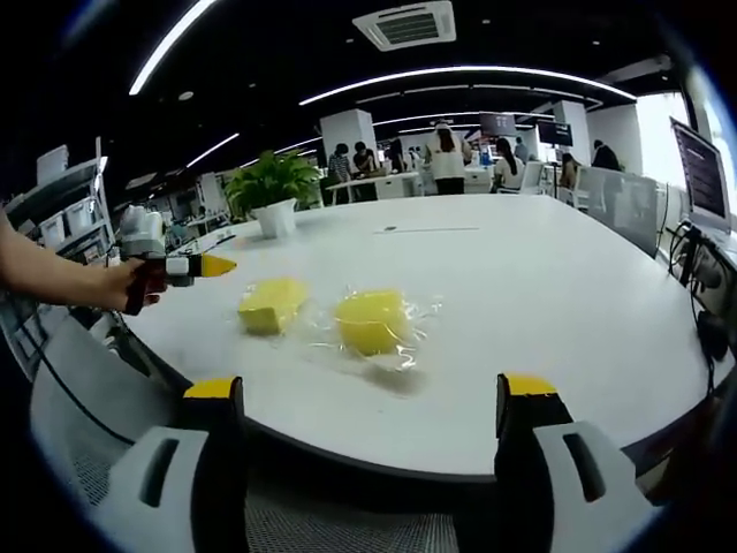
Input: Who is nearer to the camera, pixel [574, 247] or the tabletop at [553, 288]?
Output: the tabletop at [553, 288]
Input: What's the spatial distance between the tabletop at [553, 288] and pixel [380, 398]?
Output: 29.1 cm
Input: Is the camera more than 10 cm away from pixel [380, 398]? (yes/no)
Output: yes
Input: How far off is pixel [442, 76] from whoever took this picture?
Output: 337.7 cm
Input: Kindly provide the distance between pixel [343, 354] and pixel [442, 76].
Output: 514.2 cm
